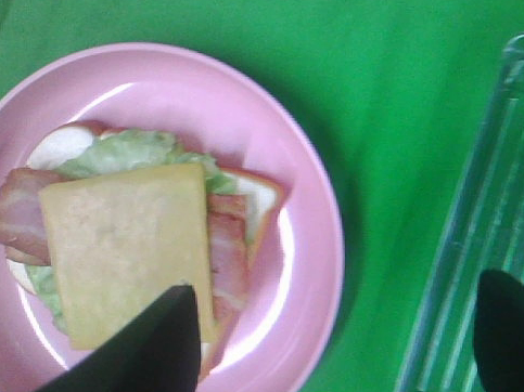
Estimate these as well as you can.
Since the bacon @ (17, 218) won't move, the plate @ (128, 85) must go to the left in the image to meet it.
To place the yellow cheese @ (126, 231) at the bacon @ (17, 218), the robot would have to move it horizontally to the left in the image.
